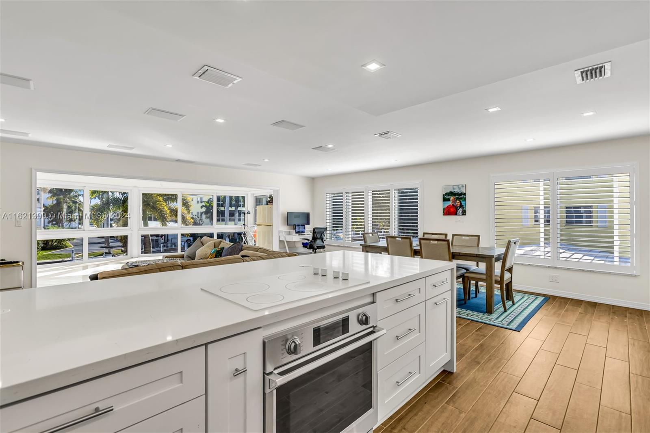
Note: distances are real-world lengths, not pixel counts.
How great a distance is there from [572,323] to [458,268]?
1.41 m

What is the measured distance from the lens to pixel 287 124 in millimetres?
3740

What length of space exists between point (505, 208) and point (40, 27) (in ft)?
20.6

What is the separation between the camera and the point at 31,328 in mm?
949

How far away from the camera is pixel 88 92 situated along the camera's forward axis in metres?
2.73

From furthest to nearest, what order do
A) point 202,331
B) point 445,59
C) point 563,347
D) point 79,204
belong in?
point 79,204 > point 563,347 > point 445,59 > point 202,331

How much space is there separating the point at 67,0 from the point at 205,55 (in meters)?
0.76

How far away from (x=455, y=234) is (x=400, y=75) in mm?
3805

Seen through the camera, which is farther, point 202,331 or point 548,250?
point 548,250

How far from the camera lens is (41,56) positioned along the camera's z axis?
211 centimetres

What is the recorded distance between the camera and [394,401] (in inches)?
69.8

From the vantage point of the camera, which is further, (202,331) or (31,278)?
(31,278)

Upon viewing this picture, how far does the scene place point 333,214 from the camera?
8.60m

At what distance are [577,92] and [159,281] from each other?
3.74m

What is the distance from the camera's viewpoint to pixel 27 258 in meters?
4.78

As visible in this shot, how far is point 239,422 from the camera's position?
1030mm

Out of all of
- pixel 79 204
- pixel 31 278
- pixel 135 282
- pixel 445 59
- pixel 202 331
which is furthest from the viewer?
pixel 79 204

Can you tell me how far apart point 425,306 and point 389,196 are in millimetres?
5462

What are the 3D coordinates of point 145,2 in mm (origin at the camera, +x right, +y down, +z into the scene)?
(-948, -1128, 1560)

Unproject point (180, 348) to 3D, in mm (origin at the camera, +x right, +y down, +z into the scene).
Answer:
(-434, 397, 891)

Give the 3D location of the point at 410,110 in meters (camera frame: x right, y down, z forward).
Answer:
(0.94, -1.16, 3.25)

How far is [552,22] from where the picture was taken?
169cm
